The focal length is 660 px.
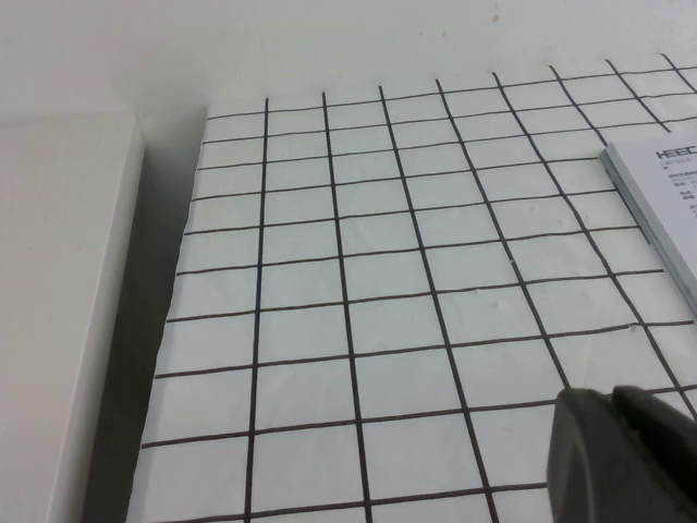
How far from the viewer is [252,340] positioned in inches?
14.03

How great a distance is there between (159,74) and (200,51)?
42 mm

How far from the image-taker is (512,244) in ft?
1.328

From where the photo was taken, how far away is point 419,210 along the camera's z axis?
0.439 m

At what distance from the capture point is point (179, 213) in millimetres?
644

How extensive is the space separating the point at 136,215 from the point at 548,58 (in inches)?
15.83

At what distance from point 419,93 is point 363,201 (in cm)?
16.6

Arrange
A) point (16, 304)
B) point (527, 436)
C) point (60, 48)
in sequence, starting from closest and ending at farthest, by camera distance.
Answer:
point (527, 436)
point (16, 304)
point (60, 48)

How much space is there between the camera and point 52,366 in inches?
13.87

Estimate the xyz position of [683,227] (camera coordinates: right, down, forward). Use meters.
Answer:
(0.205, -0.026, 0.401)

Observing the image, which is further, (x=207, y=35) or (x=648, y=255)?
(x=207, y=35)

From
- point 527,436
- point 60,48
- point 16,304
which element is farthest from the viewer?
point 60,48

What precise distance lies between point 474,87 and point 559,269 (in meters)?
0.242

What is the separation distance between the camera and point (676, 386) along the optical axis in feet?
1.029

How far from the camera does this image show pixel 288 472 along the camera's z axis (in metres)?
0.292

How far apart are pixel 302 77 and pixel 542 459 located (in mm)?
395

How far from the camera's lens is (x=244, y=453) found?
0.301 metres

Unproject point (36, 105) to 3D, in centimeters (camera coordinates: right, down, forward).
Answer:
(-26.4, -14.2, 57.0)

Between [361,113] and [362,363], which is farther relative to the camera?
[361,113]

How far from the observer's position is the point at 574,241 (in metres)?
0.403

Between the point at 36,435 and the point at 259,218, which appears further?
the point at 259,218

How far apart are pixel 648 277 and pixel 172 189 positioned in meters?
0.430

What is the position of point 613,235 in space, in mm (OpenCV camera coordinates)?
(164, -21, 403)
